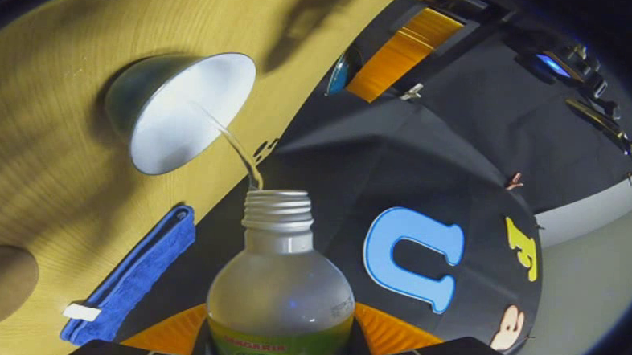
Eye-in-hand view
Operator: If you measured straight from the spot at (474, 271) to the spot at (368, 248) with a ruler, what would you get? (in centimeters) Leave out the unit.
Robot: 32.1
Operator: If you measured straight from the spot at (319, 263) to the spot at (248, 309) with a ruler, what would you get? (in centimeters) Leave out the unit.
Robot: 3.3
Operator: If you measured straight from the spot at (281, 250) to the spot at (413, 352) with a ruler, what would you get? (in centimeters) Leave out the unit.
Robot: 6.6
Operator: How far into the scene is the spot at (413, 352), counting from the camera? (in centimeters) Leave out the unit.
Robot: 6.4
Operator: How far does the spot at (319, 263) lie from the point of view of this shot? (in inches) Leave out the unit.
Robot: 3.6
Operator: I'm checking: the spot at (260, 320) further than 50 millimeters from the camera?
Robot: Yes.
